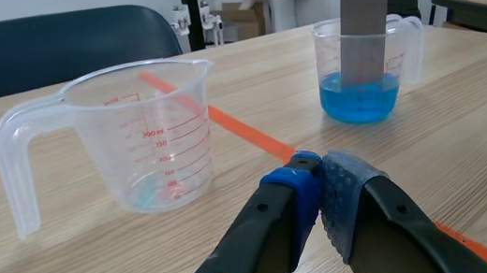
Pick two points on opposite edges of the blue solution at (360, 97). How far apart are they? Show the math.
Physical size ≈ 7.3 cm
Edge pixels: (320, 97), (396, 98)
Size in pixels = √((396 - 320)² + (98 - 97)²) = 76 px
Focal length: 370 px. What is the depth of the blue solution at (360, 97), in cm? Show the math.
Depth = focal length · physical size / size in pixels = 370 · 7.3 / 76 = 35.5 cm
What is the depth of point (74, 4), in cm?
185.7
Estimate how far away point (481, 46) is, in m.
0.591
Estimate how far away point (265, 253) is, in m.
0.084
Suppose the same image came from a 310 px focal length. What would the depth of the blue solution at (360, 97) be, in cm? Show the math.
Depth = focal length · physical size / size in pixels = 310 · 7.3 / 76 = 29.8 cm
